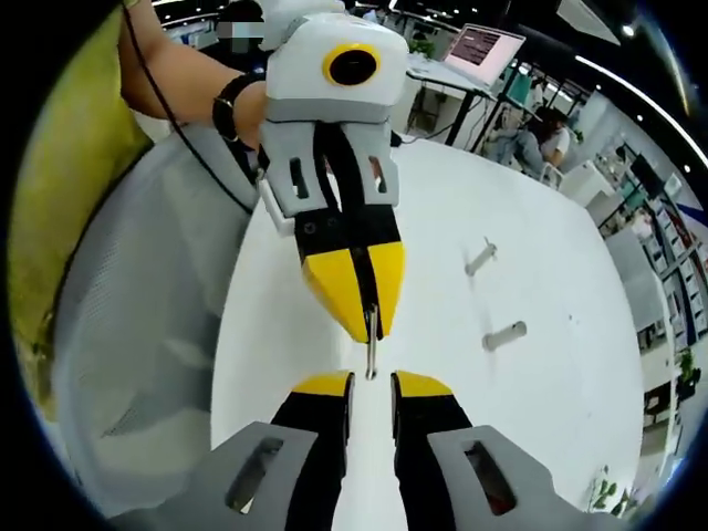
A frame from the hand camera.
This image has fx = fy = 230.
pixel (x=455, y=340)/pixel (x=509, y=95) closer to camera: pixel (x=455, y=340)
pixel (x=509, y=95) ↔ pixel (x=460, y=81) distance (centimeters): 120.3
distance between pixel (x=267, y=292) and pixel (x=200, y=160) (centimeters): 18.6
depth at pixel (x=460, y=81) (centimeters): 46.8
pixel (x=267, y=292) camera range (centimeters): 25.4
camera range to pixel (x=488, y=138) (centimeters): 171.2
